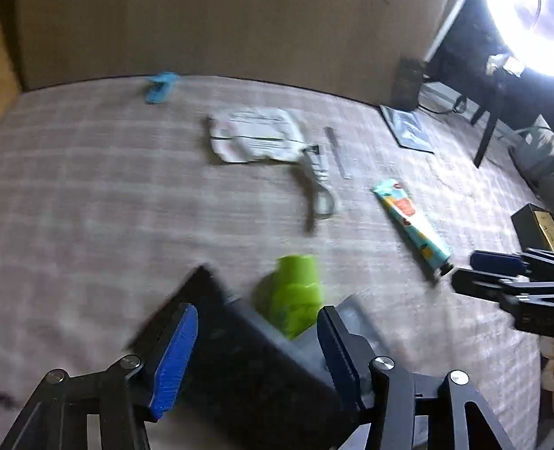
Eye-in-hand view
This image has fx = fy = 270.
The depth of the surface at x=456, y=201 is 0.326 m.
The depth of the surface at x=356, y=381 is 0.070 m.
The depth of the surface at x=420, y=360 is 0.211 m.
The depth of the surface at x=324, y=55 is 0.316 m.
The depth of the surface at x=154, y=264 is 0.201 m.
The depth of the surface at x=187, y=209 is 0.230 m.
